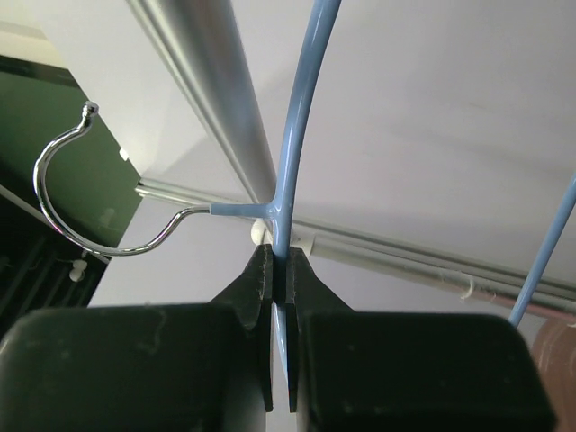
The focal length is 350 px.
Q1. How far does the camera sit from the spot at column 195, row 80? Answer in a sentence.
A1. The estimated depth of the spot at column 195, row 80 from the camera is 8.5 cm.

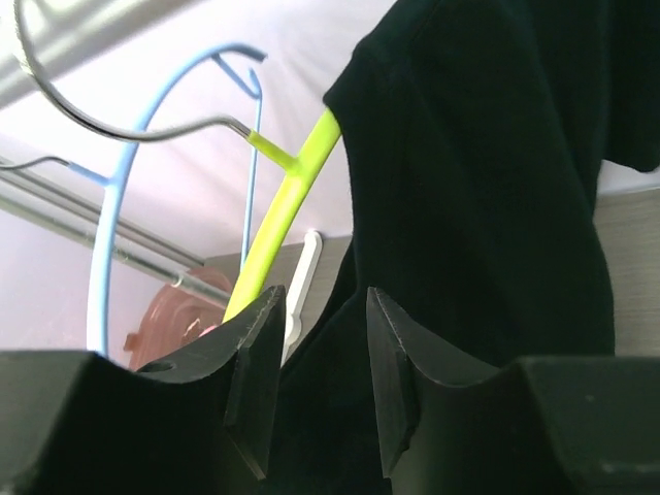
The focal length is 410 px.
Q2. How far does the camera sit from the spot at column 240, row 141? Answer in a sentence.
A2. The estimated depth of the spot at column 240, row 141 from the camera is 56.2 cm.

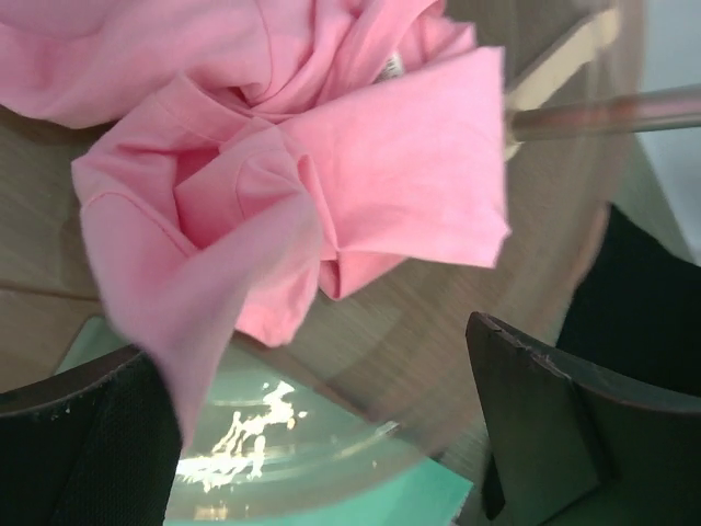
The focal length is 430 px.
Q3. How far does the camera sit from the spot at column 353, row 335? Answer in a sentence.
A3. The estimated depth of the spot at column 353, row 335 from the camera is 35.1 cm.

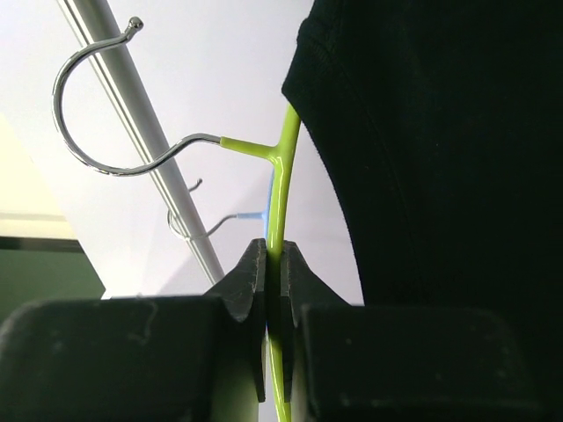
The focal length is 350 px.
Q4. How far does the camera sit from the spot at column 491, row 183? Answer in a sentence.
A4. The estimated depth of the spot at column 491, row 183 from the camera is 15.7 cm.

